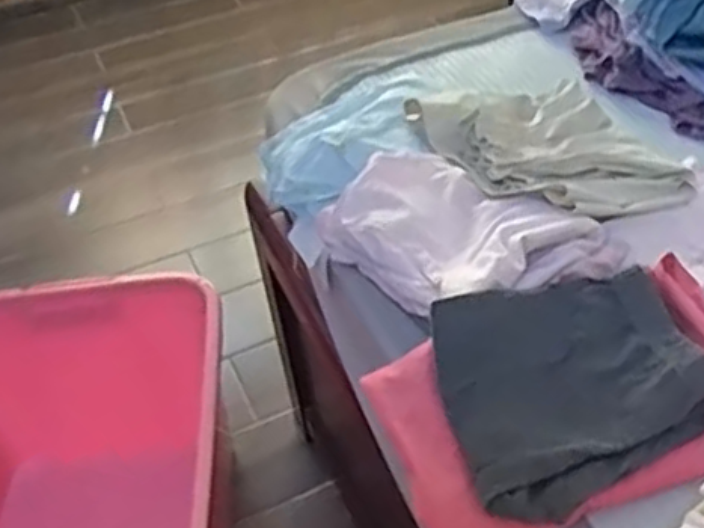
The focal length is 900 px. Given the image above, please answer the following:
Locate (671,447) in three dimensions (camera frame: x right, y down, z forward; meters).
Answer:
(0.210, 0.120, 0.581)

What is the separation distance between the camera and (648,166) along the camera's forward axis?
29.52 inches

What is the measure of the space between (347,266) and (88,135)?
4.514ft

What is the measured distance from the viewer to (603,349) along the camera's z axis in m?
0.614

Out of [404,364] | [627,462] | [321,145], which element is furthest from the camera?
[321,145]

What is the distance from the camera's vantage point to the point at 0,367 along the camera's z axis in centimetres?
123.4

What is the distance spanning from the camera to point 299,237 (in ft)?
2.688

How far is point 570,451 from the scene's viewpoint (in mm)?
571

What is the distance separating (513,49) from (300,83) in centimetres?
24.4

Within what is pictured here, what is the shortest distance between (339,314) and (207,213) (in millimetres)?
903

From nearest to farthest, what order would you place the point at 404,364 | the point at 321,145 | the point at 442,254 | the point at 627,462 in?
1. the point at 627,462
2. the point at 404,364
3. the point at 442,254
4. the point at 321,145

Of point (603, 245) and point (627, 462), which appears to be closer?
point (627, 462)

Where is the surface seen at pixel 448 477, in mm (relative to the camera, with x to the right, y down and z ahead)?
(63, 139, 585)

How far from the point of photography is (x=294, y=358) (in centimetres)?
124.1

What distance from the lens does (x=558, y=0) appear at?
1037 millimetres

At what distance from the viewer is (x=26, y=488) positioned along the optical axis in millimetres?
1327

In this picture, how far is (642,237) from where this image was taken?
0.709m

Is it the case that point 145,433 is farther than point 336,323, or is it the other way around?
point 145,433

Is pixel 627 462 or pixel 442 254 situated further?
pixel 442 254

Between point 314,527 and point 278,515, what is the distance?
0.054 m

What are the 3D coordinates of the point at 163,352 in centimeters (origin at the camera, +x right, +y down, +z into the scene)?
(-26.7, 12.5, 129.4)

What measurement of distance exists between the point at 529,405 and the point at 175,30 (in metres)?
1.985

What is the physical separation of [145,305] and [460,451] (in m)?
0.740
